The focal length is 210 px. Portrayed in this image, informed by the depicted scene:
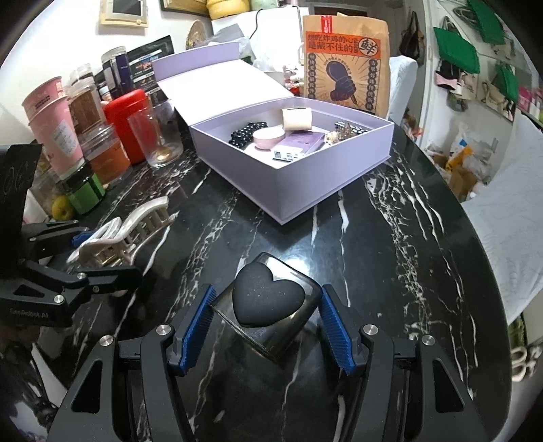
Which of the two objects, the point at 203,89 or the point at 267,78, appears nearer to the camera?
the point at 203,89

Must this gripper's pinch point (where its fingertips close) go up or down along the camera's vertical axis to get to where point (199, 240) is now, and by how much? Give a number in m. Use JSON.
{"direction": "up", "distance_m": 0.028}

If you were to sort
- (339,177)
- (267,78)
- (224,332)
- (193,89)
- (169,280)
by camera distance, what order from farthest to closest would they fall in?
(267,78) > (193,89) > (339,177) > (169,280) > (224,332)

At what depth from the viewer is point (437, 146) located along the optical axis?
1405 mm

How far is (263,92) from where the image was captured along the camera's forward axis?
34.2 centimetres

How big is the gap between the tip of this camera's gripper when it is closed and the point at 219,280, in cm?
5.2

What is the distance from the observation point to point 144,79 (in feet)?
1.09

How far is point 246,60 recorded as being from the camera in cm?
53.9

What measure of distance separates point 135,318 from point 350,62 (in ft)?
1.48

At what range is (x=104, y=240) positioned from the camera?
0.383ft

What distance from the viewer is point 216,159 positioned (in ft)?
0.83

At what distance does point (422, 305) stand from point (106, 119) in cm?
53.5

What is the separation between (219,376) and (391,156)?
0.35m

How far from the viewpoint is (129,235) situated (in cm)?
13.7

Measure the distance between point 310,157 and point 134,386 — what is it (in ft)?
0.77

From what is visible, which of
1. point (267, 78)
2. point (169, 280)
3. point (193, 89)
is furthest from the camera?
point (267, 78)

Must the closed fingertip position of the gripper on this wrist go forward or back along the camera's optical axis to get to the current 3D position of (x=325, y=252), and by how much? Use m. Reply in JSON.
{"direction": "forward", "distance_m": 0.040}

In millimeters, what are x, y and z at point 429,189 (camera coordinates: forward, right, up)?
(211, 215, 56)

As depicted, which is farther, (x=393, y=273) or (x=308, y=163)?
(x=308, y=163)

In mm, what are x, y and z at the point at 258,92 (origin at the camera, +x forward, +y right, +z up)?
(340, -17, 270)

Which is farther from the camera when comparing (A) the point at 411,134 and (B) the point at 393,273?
(A) the point at 411,134

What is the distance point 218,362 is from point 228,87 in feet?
1.42

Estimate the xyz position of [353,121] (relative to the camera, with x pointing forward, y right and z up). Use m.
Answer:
(0.282, 0.139, 0.177)

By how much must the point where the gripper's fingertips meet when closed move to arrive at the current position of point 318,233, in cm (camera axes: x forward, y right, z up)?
(5.5, 4.4, 3.5)

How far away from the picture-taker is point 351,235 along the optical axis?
17.8 centimetres

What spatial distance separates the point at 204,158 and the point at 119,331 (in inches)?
10.14

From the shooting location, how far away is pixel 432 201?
196mm
